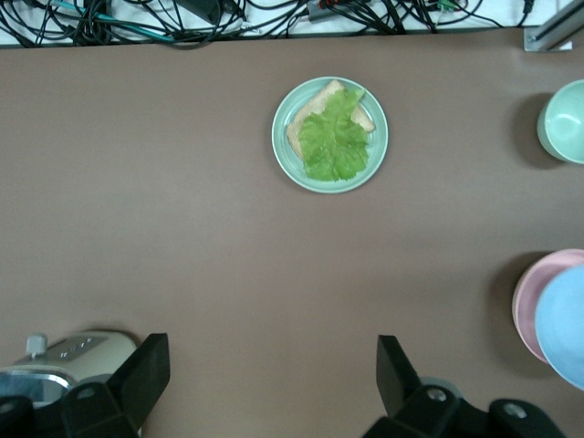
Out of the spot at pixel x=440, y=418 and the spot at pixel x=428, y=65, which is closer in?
the spot at pixel x=440, y=418
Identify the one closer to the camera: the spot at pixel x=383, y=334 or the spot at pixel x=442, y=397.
the spot at pixel x=442, y=397
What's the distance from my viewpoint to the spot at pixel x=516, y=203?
0.618 m
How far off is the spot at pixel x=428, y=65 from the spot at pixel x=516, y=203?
0.289 m
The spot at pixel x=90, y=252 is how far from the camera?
0.639 m
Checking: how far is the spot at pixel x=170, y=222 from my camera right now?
0.635 m
